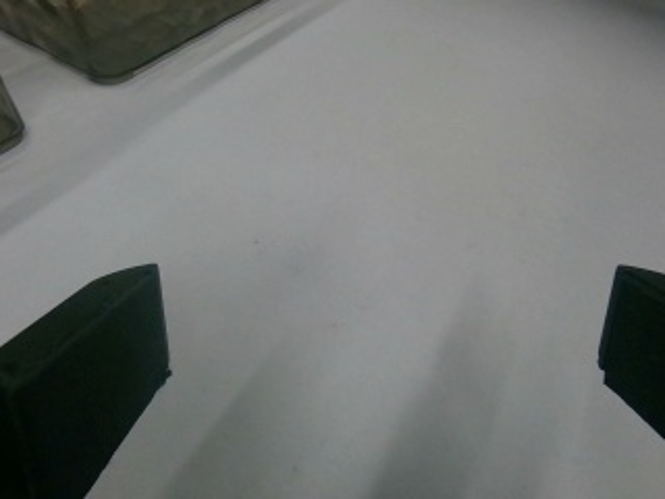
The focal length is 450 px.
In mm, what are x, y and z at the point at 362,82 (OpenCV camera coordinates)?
(15, -82, 222)

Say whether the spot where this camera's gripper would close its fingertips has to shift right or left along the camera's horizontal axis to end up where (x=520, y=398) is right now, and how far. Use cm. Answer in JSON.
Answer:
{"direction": "right", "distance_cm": 4.4}

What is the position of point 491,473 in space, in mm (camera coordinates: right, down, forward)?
(42, 59, 119)

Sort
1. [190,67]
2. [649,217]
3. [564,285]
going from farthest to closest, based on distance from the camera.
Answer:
[190,67] > [649,217] > [564,285]

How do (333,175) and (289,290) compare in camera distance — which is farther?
(333,175)

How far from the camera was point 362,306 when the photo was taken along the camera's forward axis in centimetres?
14.4

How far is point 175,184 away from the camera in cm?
16.6

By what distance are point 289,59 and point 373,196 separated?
97mm

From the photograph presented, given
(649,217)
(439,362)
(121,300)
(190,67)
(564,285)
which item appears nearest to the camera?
(121,300)

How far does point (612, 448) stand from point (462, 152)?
0.411ft

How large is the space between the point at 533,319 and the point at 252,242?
0.098 m

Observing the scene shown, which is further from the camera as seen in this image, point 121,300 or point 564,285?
point 564,285

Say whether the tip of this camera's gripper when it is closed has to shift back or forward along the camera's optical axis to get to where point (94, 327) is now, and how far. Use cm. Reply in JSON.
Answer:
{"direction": "back", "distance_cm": 5.0}

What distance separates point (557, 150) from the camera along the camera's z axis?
0.209m

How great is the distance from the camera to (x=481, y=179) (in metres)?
0.189

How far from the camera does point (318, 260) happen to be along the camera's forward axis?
0.502 ft

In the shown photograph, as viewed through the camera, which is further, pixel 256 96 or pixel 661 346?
pixel 256 96

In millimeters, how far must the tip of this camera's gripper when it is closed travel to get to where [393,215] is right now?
62

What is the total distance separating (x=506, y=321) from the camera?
148 mm

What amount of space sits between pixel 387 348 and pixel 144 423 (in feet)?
0.228

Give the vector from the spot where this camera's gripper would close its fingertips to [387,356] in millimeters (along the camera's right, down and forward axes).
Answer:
(5, 25, 22)

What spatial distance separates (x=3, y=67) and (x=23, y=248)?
0.102 m

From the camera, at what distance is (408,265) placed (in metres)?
0.157

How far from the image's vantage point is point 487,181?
0.619 ft

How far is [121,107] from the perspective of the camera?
18.8 centimetres

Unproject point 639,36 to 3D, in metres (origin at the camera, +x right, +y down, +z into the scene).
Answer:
(0.207, -0.144, 0.298)

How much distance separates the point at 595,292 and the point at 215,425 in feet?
0.446
